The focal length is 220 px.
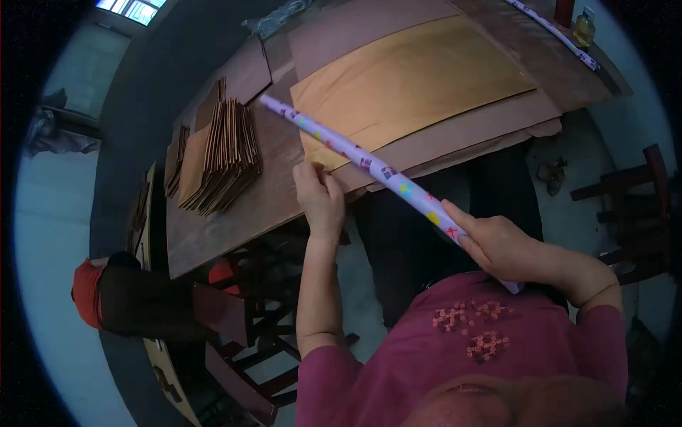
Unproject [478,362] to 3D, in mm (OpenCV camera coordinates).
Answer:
(148, 157, 183)

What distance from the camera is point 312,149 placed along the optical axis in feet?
1.337

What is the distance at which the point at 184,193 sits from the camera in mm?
430

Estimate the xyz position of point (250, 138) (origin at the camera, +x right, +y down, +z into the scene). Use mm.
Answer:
(-254, -223, 486)

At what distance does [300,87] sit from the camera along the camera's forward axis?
46.1 centimetres

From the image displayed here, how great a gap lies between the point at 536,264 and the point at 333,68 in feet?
1.798

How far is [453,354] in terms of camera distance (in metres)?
0.212

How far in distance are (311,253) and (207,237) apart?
1.344 feet

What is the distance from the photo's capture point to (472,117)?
0.991ft

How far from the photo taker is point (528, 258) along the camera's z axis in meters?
0.192

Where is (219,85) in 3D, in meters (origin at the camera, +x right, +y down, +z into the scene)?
(-0.529, -0.572, 0.630)

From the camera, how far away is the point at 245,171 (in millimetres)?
448

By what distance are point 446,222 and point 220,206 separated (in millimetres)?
544

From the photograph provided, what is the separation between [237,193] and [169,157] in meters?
0.624

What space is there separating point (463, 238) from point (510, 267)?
81mm

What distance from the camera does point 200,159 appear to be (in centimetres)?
45.1

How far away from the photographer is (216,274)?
821mm
